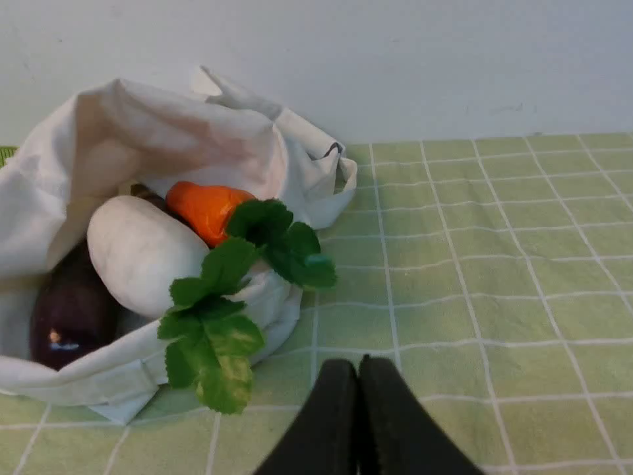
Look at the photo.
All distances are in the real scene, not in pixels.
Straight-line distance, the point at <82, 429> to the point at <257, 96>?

329 mm

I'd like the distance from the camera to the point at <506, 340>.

344 mm

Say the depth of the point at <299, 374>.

327 mm

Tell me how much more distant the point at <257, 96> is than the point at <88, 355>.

264 mm

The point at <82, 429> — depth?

302 mm

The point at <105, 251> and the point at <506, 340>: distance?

228 mm

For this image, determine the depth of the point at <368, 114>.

547 mm

